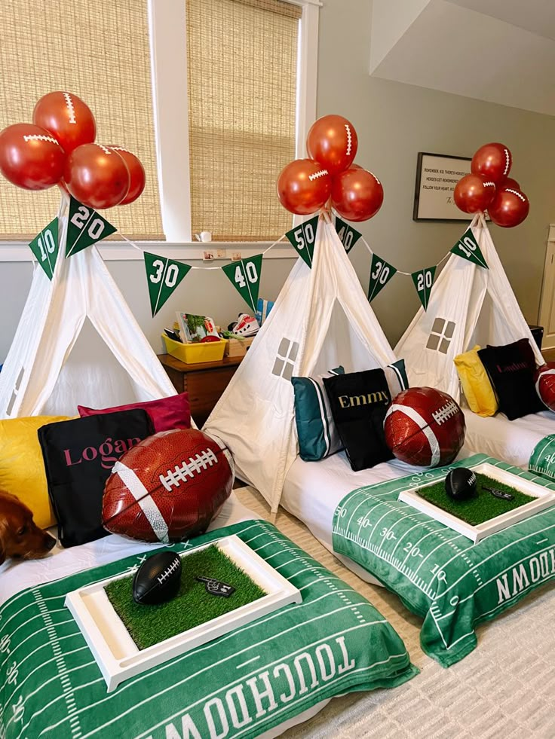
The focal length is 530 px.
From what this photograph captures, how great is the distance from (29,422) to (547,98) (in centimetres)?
517

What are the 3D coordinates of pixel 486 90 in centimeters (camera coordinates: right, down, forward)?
(176, -236, 445)

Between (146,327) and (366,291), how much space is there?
191 centimetres

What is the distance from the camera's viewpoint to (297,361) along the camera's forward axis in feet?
9.07

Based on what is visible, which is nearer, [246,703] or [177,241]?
[246,703]

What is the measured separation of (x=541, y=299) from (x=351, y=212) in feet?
12.1

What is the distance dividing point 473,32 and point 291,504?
12.1 feet

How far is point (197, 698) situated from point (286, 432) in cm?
147

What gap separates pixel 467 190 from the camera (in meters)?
3.13

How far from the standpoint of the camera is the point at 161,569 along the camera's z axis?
5.04 feet

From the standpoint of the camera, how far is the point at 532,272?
535 centimetres

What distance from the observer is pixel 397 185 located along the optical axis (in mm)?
4285

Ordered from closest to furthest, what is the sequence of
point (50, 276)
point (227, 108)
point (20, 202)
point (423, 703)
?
1. point (423, 703)
2. point (50, 276)
3. point (20, 202)
4. point (227, 108)

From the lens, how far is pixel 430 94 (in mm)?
4262

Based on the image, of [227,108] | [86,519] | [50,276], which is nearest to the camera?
[86,519]

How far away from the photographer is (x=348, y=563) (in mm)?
2199

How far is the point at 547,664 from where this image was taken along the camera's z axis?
1708 millimetres

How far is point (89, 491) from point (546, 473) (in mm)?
2125

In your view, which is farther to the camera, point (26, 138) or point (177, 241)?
point (177, 241)

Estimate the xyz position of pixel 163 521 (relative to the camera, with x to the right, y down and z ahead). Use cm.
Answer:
(-39, 52, 179)

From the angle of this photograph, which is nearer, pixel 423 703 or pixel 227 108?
pixel 423 703

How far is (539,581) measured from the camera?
1.93 meters

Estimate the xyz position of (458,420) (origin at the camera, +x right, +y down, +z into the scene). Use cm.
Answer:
(83, 24, 244)
